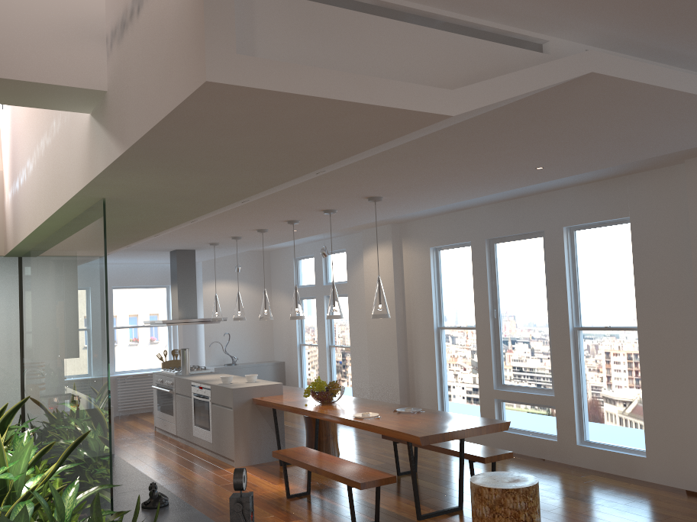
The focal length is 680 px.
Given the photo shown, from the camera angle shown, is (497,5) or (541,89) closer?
(497,5)

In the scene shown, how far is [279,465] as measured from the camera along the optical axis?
7.12 metres

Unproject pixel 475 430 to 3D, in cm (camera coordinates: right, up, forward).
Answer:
(94, -126, 504)

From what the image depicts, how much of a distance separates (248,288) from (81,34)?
30.8 feet

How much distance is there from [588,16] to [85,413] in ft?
10.9

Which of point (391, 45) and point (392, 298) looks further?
point (392, 298)

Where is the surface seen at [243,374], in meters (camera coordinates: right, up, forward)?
(-1.78, -1.92, 11.37)

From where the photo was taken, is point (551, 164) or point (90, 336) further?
point (551, 164)

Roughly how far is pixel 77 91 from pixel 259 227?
14.4 feet

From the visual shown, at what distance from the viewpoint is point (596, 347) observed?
6500 millimetres

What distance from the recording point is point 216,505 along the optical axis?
5716 millimetres

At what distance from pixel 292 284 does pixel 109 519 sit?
8573mm

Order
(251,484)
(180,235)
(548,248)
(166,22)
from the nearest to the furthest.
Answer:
(166,22), (251,484), (548,248), (180,235)

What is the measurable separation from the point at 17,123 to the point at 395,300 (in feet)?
16.6

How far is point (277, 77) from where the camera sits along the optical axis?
1.95m

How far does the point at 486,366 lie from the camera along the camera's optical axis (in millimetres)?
7629

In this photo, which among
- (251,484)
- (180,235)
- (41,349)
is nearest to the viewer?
(41,349)

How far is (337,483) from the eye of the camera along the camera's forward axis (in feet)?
20.6

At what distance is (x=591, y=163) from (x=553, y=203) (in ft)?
7.54

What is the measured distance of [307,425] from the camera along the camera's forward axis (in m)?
7.50

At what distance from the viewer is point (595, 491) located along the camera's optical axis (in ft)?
18.8

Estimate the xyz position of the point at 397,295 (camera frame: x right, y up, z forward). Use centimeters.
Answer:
(64, -46, 890)

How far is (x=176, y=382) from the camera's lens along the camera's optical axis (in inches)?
342
